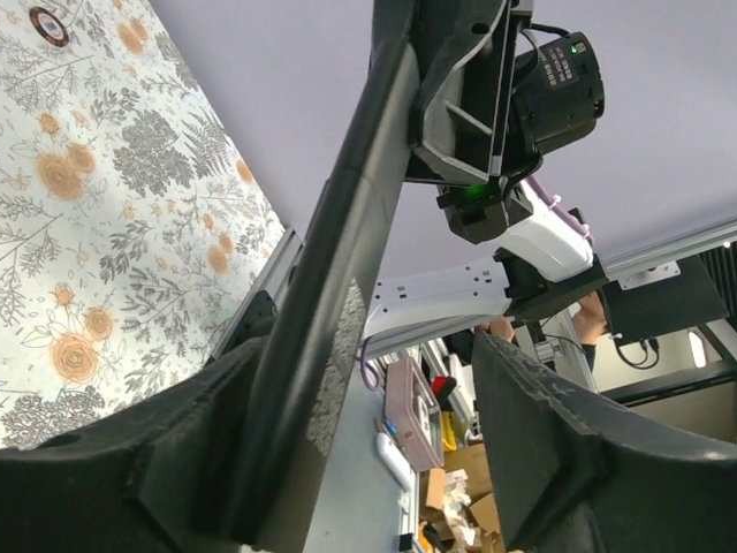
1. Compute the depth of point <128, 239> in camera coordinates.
0.518 m
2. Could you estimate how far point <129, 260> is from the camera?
0.509 m
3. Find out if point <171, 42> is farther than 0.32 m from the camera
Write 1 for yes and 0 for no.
1
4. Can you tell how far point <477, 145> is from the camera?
0.234 m
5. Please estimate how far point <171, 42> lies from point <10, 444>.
0.613 m
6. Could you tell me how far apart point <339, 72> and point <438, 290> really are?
0.408 m
